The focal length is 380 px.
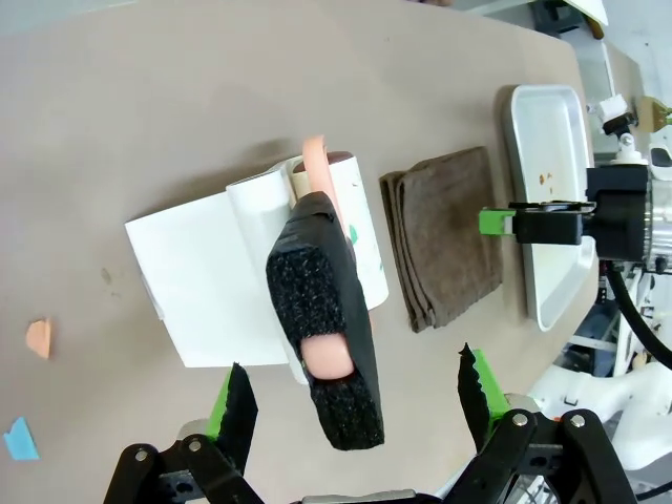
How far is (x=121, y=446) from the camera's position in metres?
0.21

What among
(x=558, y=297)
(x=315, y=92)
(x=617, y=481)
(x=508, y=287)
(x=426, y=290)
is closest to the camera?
(x=617, y=481)

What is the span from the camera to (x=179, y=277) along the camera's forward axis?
0.21 metres

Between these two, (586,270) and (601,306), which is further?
(601,306)

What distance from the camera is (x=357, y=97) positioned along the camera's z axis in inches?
11.69

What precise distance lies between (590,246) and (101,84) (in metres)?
0.82

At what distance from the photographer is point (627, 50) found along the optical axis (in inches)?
90.36

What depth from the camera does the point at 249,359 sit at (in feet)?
0.71

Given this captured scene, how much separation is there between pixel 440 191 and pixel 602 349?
6.918 feet

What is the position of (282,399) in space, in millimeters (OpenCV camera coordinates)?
(-48, 102, 289)

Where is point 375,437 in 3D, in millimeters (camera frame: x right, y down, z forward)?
(12, 60, 128)

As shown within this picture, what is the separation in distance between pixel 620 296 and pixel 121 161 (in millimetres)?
419

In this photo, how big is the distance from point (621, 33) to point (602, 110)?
143.91 inches

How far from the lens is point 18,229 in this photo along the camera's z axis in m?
0.16

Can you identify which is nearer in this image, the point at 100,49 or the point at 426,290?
the point at 100,49

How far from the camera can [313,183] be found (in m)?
0.21

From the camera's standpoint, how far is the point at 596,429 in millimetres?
81

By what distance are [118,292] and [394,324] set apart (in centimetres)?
24.1

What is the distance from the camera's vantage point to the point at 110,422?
0.21 meters

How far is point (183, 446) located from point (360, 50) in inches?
12.60

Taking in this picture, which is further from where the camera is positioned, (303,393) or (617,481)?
(303,393)

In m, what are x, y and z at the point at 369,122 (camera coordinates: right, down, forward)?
(0.022, -0.128, 0.307)

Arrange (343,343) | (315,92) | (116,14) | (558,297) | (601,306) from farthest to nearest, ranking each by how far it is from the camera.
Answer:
(601,306), (558,297), (315,92), (116,14), (343,343)
